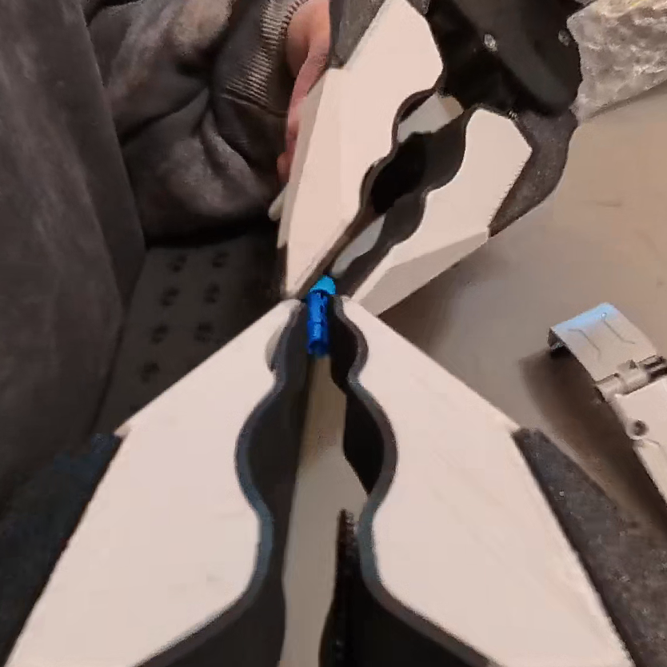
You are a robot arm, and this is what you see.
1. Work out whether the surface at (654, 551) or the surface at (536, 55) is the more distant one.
the surface at (536, 55)
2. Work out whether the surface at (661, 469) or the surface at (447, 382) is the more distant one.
the surface at (661, 469)
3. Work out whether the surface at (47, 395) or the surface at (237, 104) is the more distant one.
the surface at (237, 104)
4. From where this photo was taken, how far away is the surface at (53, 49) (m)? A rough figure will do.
approx. 0.26 m
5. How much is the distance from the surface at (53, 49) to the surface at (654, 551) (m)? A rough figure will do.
approx. 0.27 m
